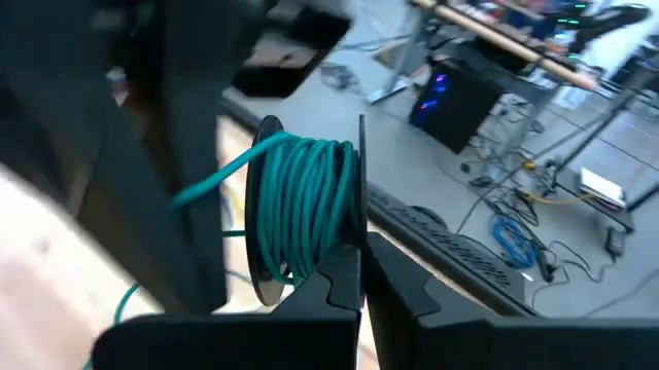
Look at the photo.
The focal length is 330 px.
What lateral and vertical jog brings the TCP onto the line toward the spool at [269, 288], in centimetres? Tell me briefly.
You'd go 3.2 cm left and 1.9 cm down.
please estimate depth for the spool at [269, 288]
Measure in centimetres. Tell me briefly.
11.7 cm or so.
